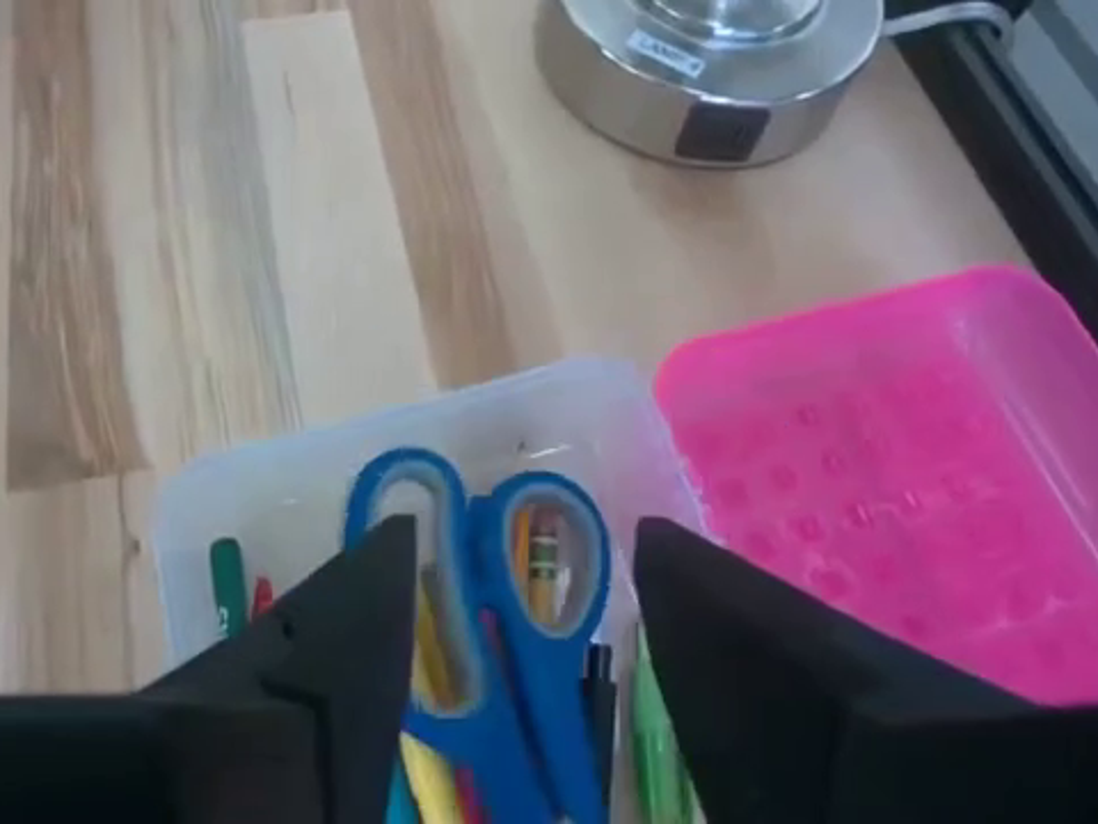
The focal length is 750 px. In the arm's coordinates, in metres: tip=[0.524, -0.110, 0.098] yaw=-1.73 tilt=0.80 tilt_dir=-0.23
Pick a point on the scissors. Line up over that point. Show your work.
Scissors: pixel (513, 733)
Where the gripper would land: (477, 630)
Gap right in the picture ≈ 0.009 m
Gap up in the picture ≈ -0.023 m
Picture right, in the arm's axes = (cos(yaw), sin(yaw)) = (cos(-1.73), sin(-1.73)) = (-0.159, -0.987)
Picture up, in the arm's axes = (-sin(yaw), cos(yaw)) = (0.987, -0.159)
Move = gap right · picture right + gap up · picture up = 0.009 · (-0.159, -0.987) + (-0.023) · (0.987, -0.159) = (-0.024, -0.005) m
Target = tip + move = (0.524, -0.110) + (-0.024, -0.005) = (0.500, -0.115) m
Distance to move = √((-0.024)² + (-0.005)²) = 0.025 m
Lined up already (within 0.02 m)? 0.025 ≥ 0.02, so no
